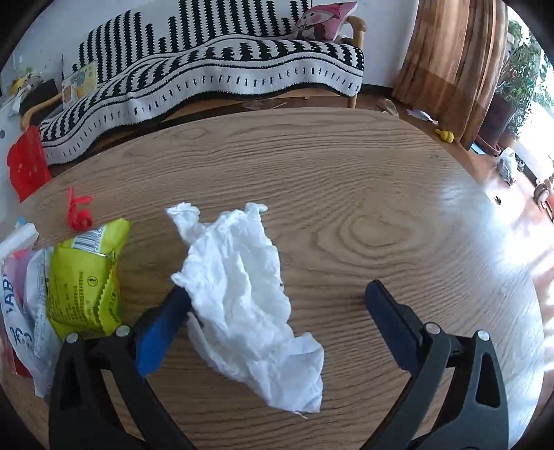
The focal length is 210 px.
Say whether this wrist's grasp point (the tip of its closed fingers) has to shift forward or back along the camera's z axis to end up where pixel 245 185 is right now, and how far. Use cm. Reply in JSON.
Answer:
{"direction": "forward", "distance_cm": 3.8}

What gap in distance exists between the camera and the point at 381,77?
135.4cm

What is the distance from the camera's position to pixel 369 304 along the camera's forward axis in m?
0.10

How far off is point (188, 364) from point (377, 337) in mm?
106

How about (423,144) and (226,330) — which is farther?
(423,144)

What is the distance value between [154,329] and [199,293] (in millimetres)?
28

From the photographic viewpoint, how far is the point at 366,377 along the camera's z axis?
87mm

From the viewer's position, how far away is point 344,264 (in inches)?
5.02

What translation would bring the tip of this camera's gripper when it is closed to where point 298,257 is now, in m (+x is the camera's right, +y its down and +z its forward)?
(0.012, -0.018, 0.002)

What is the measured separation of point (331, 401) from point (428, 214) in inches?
6.27

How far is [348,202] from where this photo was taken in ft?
0.51

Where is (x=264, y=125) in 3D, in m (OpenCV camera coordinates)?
(-0.015, -0.118, 0.225)

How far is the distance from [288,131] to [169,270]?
181mm

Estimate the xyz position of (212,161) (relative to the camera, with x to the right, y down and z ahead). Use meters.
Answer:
(-0.061, -0.062, 0.187)

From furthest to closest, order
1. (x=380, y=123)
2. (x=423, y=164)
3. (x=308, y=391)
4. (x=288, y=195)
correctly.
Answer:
(x=380, y=123), (x=423, y=164), (x=288, y=195), (x=308, y=391)

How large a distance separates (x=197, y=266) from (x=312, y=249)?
2.82 inches

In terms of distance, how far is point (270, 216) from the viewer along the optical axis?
149 mm

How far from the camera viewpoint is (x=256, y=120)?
23.3 centimetres

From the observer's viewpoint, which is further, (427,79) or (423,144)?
(427,79)

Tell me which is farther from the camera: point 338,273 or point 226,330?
point 338,273

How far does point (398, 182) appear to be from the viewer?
0.17 metres

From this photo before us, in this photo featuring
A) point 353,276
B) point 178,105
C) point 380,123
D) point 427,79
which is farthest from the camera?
point 427,79

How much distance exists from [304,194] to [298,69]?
70.8 centimetres

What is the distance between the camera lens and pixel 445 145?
1079 mm

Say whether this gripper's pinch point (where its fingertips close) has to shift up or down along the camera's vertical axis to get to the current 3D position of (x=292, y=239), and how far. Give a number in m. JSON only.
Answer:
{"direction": "up", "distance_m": 0.029}

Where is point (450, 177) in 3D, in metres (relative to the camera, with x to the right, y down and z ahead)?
(0.200, -0.058, 0.181)

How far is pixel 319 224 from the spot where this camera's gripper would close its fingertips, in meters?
0.05
